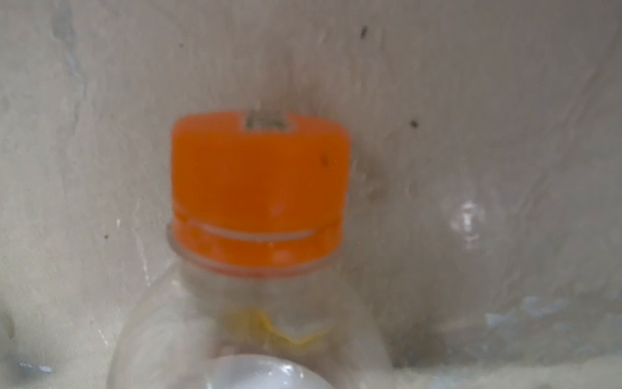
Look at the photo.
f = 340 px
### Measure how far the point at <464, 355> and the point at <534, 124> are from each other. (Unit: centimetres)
6.0

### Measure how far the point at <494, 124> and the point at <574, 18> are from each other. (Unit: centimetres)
2.1

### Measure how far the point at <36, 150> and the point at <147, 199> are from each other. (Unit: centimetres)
3.5

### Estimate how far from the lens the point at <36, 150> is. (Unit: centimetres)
9.0

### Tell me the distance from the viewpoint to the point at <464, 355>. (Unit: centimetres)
10.5

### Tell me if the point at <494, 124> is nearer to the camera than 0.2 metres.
yes

